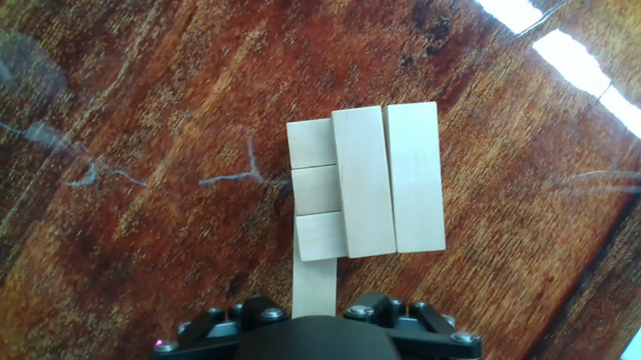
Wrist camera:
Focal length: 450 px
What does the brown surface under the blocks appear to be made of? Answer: Varnished wood
What distance is the spot at pixel (481,195) from the camera at? (Unit: meters) A rough figure will do. Digits only. Answer: 0.34
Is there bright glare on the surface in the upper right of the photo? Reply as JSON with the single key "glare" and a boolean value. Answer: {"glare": true}
Which one is deeper in the image, the matching pale wooden block at (314,285) or the spot at pixel (246,195)? Answer: spot at pixel (246,195)
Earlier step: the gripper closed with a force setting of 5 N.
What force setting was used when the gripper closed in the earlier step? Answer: The gripper closed with a force setting of 5 N.
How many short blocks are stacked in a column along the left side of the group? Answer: There are three short blocks in the column.
Say the depth of the spot at pixel (198,260). (Unit: meters) A rough figure will do. Digits only. Answer: 0.33
